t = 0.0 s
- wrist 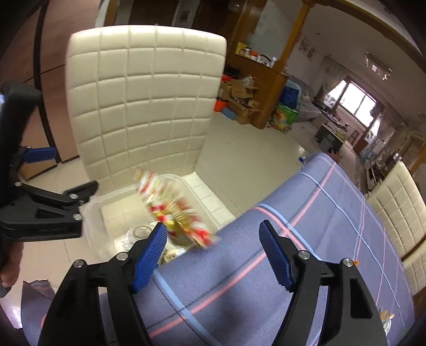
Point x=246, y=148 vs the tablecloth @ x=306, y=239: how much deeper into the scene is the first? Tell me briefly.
About 1.593 m.

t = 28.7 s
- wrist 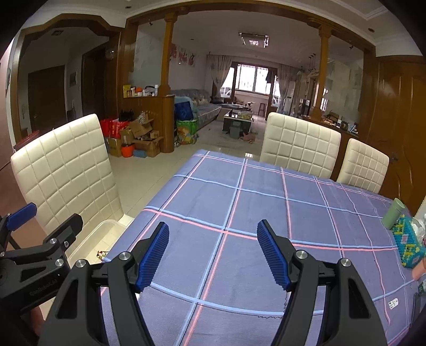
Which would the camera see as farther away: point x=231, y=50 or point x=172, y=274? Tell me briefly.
It's point x=231, y=50.

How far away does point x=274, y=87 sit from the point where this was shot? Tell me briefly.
4.763 m from the camera.

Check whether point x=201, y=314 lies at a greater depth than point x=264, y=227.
yep

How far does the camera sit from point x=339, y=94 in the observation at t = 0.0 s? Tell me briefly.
3.828 m from the camera.

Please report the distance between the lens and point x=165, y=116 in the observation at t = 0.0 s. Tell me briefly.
Looks like 0.389 m.

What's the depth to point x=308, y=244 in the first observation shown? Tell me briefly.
I'd estimate 0.196 m.

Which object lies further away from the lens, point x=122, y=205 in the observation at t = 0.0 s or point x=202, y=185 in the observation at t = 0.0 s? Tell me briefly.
The farther one is point x=202, y=185 in the observation at t = 0.0 s.

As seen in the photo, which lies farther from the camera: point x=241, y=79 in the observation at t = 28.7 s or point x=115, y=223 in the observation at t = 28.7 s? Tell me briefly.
It would be point x=241, y=79 in the observation at t = 28.7 s.

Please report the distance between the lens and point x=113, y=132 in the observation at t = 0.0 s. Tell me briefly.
Maybe 0.320 m.

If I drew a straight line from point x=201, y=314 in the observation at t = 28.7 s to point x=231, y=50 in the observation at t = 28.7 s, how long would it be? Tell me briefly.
It's about 5.998 m.

